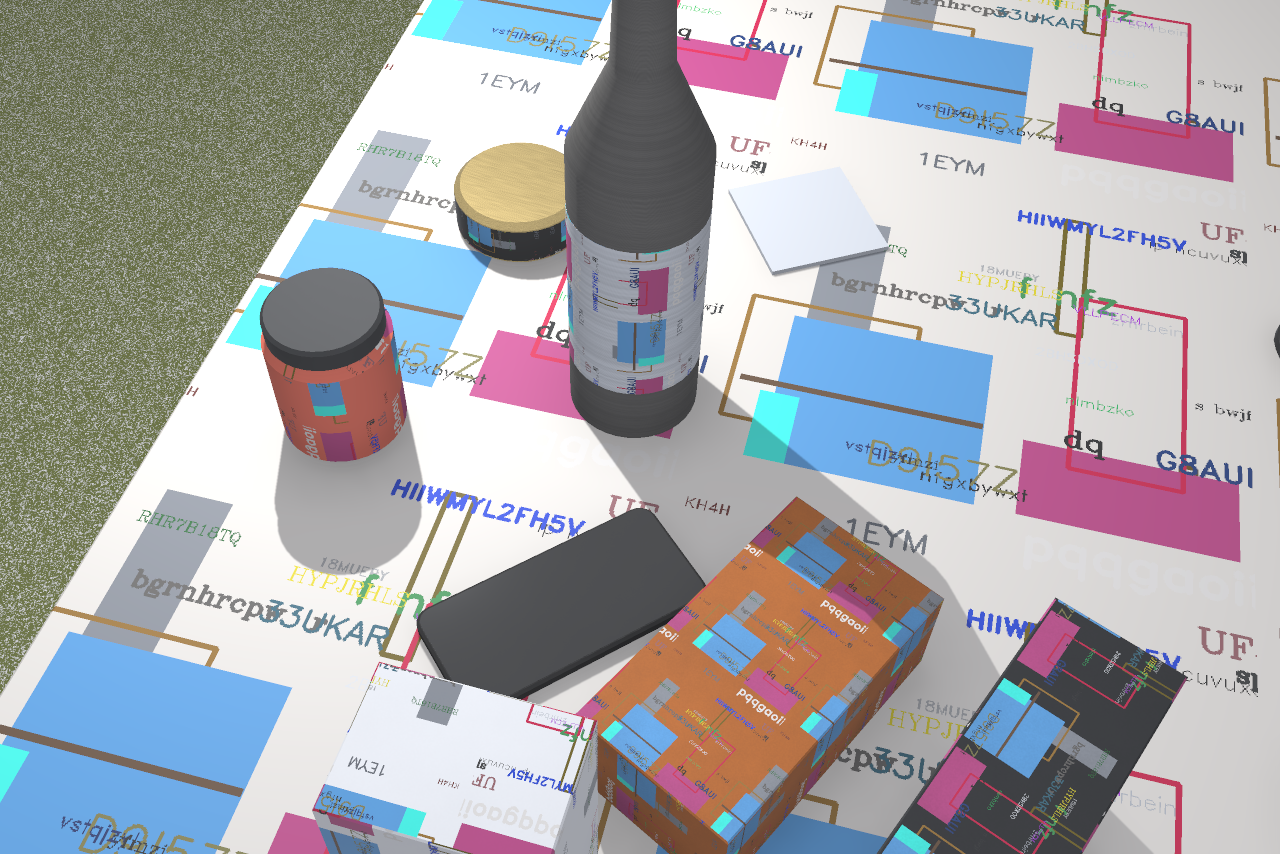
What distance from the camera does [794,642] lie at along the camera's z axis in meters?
0.65

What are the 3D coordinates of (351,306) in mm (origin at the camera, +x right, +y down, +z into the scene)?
(-155, -65, 738)

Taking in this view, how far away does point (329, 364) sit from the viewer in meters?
0.72

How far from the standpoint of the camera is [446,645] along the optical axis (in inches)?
27.90

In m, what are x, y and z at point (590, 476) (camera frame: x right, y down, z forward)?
(-0.028, 0.028, 0.788)

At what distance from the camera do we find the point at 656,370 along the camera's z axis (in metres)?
0.76

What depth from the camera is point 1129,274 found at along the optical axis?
0.90m

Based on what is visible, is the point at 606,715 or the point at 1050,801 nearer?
the point at 1050,801

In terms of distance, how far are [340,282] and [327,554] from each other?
5.84 inches

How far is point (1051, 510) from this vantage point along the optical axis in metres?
0.78

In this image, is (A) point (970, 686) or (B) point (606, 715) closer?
(B) point (606, 715)

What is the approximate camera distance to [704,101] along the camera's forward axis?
1.00 meters

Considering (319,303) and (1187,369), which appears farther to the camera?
(1187,369)

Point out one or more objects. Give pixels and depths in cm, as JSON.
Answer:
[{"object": "phone", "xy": [561, 607], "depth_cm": 72.4}, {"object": "can", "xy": [513, 202], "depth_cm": 87.8}]

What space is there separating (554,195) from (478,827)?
1.603 feet

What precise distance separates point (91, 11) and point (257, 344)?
1754mm

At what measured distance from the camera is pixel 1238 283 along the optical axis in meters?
0.90

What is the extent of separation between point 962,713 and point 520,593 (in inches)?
9.30
